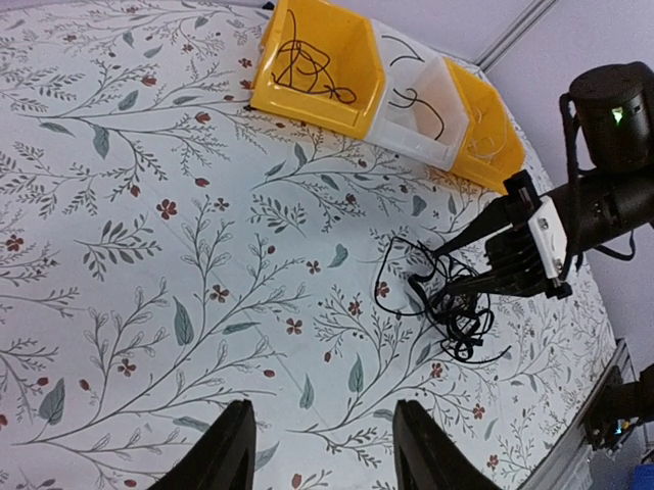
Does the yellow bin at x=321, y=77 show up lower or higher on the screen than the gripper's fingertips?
In the camera image, the yellow bin at x=321, y=77 appears higher than the gripper's fingertips.
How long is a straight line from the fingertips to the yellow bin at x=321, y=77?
Around 39 cm, I'd say.
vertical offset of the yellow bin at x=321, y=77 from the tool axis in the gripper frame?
Go 10 cm up.
